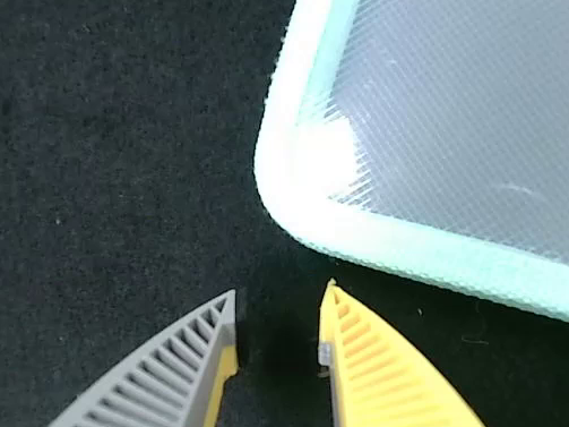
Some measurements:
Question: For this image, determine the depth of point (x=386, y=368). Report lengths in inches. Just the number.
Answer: 3.8

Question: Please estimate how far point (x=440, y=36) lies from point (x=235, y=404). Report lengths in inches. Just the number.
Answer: 4.4

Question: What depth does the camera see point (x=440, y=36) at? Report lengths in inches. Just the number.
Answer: 5.5

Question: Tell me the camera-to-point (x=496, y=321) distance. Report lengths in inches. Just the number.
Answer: 5.2

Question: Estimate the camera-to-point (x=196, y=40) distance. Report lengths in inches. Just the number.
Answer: 5.6

